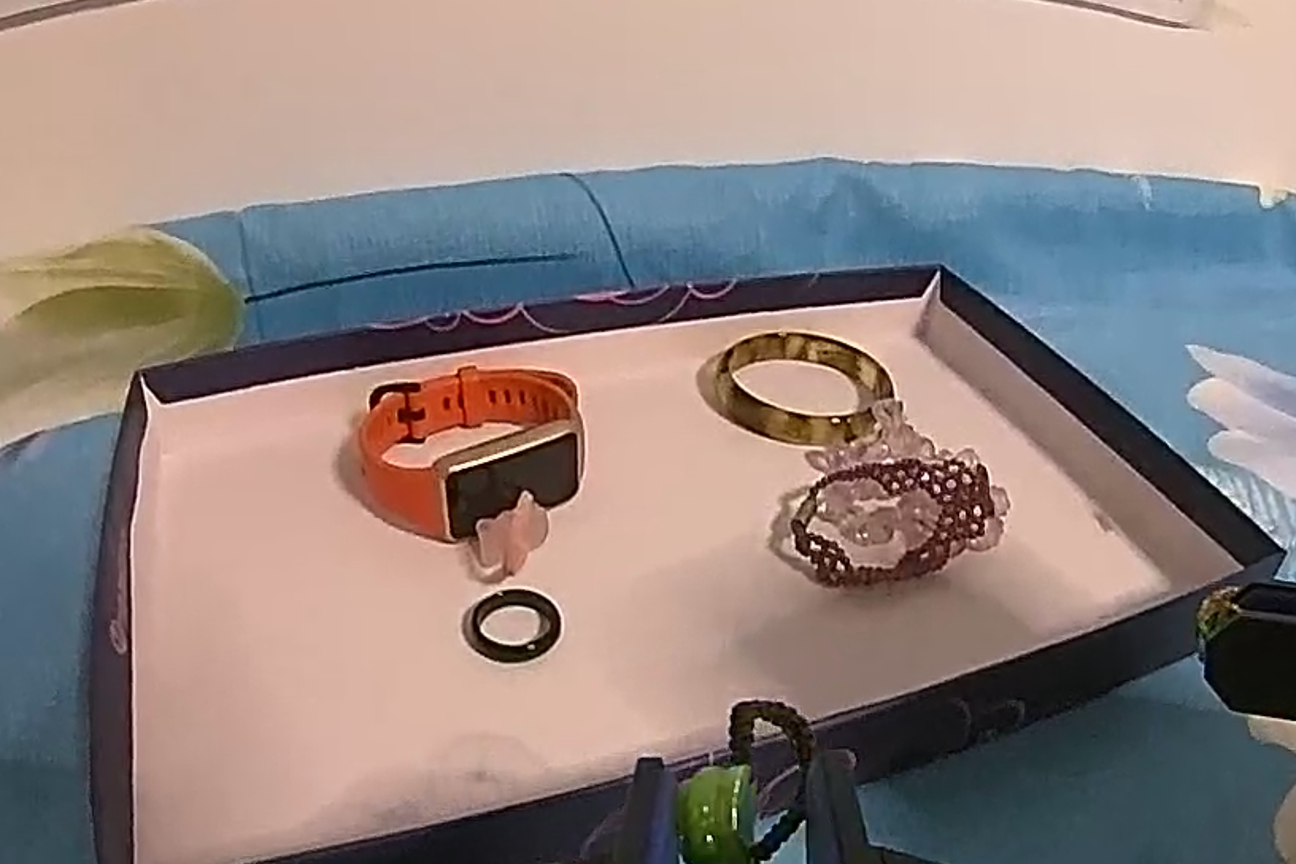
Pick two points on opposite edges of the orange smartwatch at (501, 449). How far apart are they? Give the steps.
Real size ≈ 6.1 cm
Edge pixels: (360, 467), (581, 439)
Size in pixels = sqrt((581 - 360)^2 + (467 - 439)^2) = 223 px
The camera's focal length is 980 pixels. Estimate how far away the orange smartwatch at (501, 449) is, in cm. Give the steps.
Depth = focal length * real size / size in pixels = 980 * 6.1 / 223 = 26.8 cm
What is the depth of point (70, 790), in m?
0.177
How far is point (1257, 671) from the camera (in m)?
0.152
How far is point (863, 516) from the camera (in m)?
0.279
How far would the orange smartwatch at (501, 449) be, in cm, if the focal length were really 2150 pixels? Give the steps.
Depth = focal length * real size / size in pixels = 2150 * 6.1 / 223 = 58.8 cm
